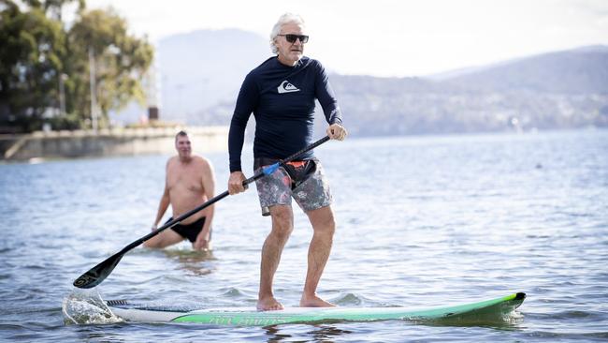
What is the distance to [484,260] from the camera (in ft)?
76.4

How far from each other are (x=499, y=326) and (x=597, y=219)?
1729 centimetres

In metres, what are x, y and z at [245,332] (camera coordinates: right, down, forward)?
(-0.49, 1.34, 15.80)

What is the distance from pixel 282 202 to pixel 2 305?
5.31 m

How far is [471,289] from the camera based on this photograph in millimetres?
19219

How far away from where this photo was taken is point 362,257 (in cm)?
2527

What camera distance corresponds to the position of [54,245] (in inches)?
1255

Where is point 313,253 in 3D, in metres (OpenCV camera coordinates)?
(0.08, 0.68, 15.78)

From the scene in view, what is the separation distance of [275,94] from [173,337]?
2246 millimetres

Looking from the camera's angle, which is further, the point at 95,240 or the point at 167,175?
the point at 95,240

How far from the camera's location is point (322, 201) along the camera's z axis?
15266 millimetres

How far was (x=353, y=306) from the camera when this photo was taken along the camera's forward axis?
57.6ft

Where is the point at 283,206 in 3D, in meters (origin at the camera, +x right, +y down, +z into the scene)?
(-0.16, 0.28, 15.12)

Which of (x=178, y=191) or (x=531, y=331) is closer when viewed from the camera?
(x=531, y=331)

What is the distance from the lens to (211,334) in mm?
15750

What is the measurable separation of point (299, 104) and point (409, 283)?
567 cm

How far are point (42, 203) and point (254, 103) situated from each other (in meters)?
46.6

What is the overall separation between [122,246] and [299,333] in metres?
15.8

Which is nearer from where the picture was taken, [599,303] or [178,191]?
[599,303]

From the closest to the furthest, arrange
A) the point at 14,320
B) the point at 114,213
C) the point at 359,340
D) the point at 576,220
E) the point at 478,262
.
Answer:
the point at 359,340 → the point at 14,320 → the point at 478,262 → the point at 576,220 → the point at 114,213

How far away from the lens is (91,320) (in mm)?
17266

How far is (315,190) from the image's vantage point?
15.2m

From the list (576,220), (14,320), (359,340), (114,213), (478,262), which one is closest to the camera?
(359,340)
